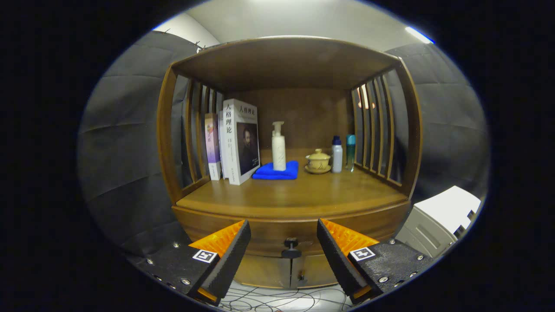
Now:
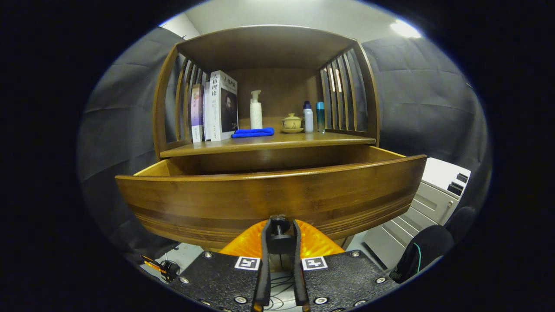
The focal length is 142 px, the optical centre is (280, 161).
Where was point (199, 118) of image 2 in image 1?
[215, 154]
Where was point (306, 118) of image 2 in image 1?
[335, 156]
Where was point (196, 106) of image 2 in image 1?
[211, 141]
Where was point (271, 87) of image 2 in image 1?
[295, 112]
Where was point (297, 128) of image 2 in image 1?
[323, 169]
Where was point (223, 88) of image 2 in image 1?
[239, 122]
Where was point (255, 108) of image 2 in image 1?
[277, 143]
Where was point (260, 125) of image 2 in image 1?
[283, 164]
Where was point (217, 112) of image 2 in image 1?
[233, 153]
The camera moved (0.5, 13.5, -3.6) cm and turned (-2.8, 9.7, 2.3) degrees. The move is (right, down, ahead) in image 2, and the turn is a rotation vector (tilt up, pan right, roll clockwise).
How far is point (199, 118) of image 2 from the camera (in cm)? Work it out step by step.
In image 1: (215, 154)
Lens distortion: too large to triangulate
Estimated depth ≈ 39.8 cm
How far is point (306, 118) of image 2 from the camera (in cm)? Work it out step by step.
In image 1: (335, 156)
Lens distortion: too large to triangulate
Estimated depth ≈ 49.7 cm
